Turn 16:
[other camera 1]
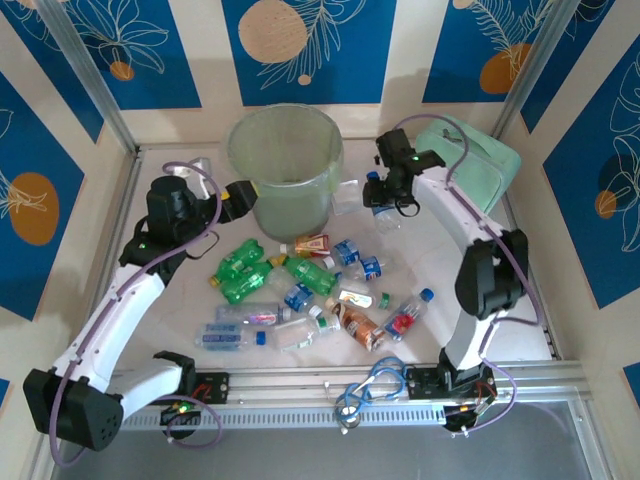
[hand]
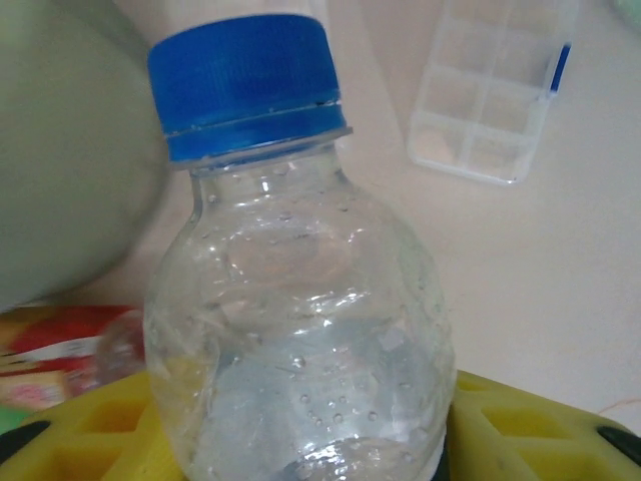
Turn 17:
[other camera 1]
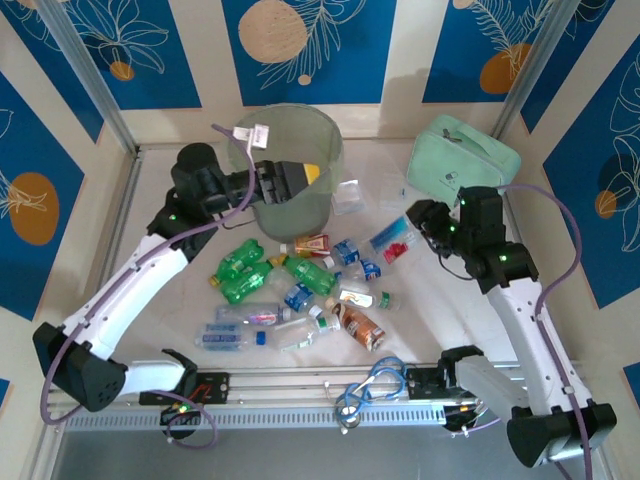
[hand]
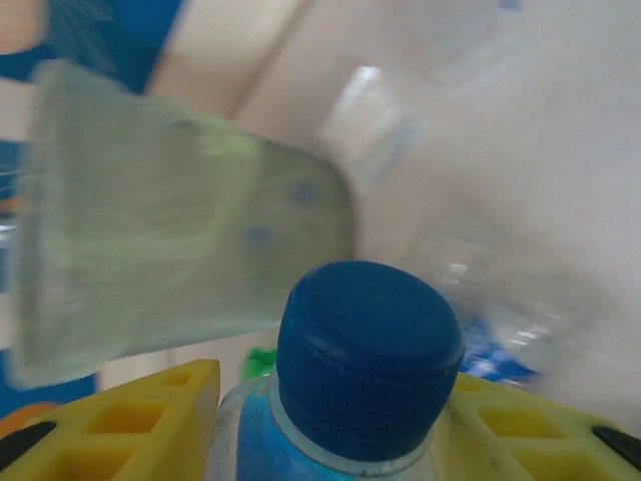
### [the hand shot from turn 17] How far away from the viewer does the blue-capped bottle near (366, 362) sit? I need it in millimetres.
Maybe 60 mm.

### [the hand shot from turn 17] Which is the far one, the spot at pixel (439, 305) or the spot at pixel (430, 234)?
Looks like the spot at pixel (430, 234).

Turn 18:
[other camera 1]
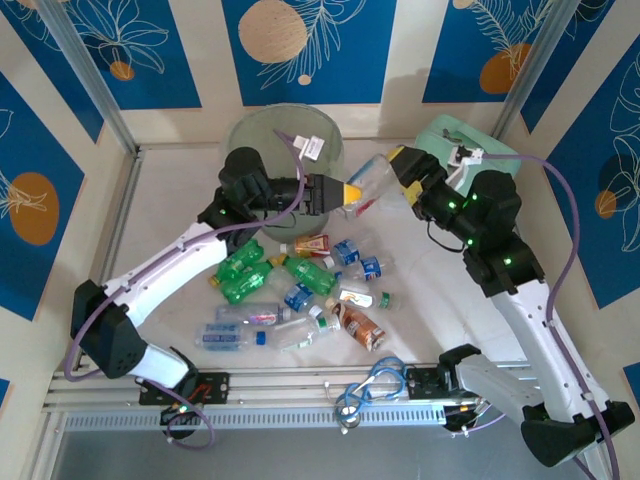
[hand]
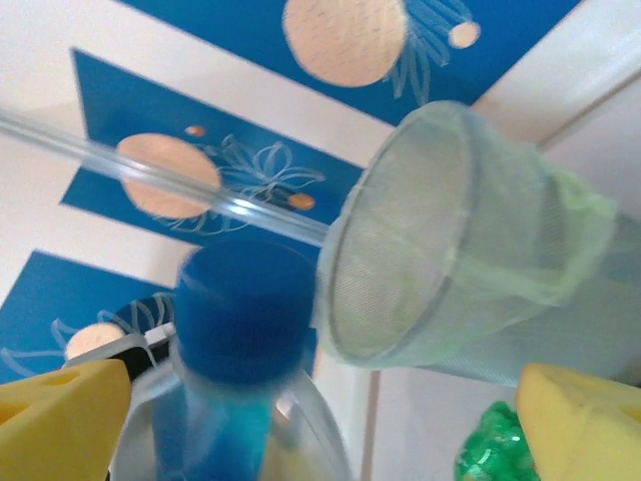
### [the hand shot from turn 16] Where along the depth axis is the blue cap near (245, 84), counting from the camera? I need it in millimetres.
About 62 mm.

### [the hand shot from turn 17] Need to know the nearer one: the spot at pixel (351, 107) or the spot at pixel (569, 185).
Looks like the spot at pixel (569, 185).

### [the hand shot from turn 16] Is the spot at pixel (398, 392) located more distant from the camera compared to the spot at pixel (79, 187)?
no

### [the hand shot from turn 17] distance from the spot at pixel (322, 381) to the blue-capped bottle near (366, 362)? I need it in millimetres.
Roughly 8 mm in a straight line.

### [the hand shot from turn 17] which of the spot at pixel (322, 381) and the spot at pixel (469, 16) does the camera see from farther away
The spot at pixel (469, 16), I'd say.

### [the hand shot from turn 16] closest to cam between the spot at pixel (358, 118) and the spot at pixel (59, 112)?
The spot at pixel (59, 112) sits closer.

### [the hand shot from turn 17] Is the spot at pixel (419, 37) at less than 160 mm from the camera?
no

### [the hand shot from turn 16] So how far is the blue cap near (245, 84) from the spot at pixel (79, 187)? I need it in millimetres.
Around 147 mm, point to point.

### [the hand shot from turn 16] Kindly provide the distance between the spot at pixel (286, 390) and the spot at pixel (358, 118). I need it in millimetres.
Estimated: 200 mm.

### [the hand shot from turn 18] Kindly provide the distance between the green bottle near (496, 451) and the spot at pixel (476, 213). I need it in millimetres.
About 346 mm apart.

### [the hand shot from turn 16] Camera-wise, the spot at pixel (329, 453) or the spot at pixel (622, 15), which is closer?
I'd say the spot at pixel (329, 453).

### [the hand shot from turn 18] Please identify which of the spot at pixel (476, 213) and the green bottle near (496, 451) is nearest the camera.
It's the spot at pixel (476, 213).

